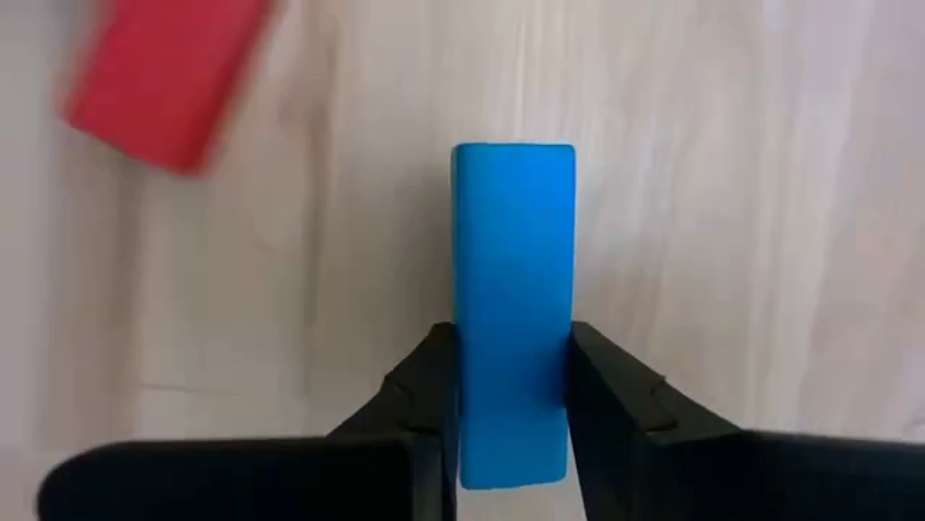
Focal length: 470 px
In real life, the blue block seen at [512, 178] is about 7cm long.
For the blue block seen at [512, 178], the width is 2cm.
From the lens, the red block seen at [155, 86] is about 10cm away.
